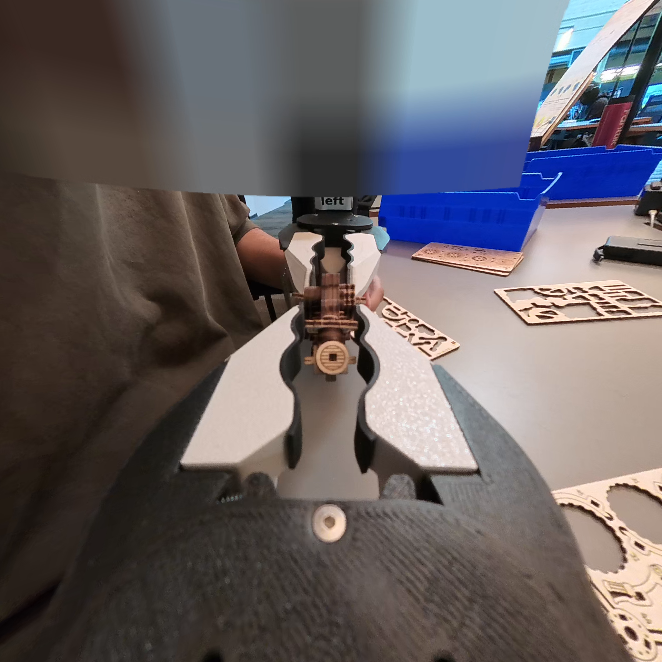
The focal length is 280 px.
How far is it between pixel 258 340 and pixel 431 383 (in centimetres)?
6.2

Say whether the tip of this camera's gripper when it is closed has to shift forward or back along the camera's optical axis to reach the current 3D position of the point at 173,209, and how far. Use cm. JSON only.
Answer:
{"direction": "forward", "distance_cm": 7.2}

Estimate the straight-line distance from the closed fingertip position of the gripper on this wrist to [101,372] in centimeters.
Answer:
14.4

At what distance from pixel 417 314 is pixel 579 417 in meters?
0.192

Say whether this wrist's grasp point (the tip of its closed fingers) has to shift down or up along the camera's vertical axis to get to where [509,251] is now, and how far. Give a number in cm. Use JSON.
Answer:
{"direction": "up", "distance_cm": 12.9}

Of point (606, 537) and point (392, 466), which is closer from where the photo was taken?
point (392, 466)

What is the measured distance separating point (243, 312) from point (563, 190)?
35.74 inches

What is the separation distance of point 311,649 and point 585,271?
56.3cm

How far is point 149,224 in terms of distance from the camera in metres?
0.212

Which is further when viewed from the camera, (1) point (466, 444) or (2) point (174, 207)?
(2) point (174, 207)

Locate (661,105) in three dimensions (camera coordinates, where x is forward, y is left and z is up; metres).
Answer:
(3.484, -4.145, 2.830)

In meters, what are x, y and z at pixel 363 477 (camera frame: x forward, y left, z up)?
(0.199, -0.023, -0.105)

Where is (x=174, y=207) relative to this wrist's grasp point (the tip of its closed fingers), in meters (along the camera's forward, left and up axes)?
(0.073, 0.127, 0.086)

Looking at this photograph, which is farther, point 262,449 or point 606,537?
point 606,537

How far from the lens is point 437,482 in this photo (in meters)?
0.060

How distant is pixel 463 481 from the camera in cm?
6.0

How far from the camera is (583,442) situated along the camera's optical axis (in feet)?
0.671

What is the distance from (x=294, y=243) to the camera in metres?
0.211

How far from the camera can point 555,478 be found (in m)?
0.186

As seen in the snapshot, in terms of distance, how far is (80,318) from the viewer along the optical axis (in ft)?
0.501

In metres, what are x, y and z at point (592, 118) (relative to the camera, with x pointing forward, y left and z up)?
(3.481, -3.274, 2.664)

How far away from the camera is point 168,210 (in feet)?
0.727

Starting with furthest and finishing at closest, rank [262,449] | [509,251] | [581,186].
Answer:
[581,186] > [509,251] > [262,449]

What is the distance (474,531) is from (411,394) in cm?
3.6

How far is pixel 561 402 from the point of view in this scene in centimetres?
23.5

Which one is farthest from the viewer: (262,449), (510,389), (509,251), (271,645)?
(509,251)
